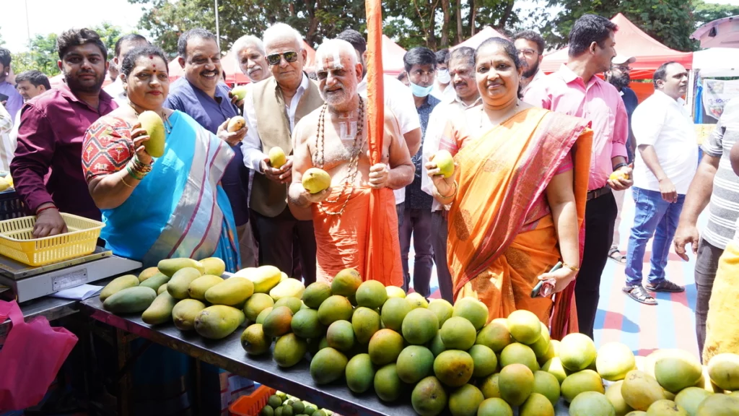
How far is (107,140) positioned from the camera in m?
2.21

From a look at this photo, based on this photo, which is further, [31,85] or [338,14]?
[338,14]

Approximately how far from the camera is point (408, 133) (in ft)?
11.4

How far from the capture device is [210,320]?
1633mm

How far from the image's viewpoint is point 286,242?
11.3ft

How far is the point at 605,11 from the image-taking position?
763 inches

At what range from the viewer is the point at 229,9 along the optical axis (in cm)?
2223

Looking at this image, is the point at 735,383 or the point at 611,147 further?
the point at 611,147

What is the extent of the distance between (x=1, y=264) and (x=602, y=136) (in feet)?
10.5

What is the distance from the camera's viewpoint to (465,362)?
1.31m

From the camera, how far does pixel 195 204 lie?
95.2 inches

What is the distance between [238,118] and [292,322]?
5.44ft

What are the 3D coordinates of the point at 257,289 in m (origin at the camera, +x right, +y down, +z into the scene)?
(-0.42, 0.31, 1.88)

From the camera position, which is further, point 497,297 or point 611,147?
point 611,147

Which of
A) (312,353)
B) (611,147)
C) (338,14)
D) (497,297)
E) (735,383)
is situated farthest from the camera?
(338,14)

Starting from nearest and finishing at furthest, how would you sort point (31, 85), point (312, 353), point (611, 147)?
point (312, 353)
point (611, 147)
point (31, 85)

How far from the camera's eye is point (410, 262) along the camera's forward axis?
5.62 metres

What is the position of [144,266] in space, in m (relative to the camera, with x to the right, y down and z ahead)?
(-1.08, 0.28, 2.40)

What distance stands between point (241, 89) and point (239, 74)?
11.2 meters

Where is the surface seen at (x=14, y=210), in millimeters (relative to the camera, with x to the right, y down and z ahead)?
(-1894, 13, 2668)

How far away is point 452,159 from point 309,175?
0.67 m

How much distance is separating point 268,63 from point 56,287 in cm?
179

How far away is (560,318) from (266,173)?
179cm
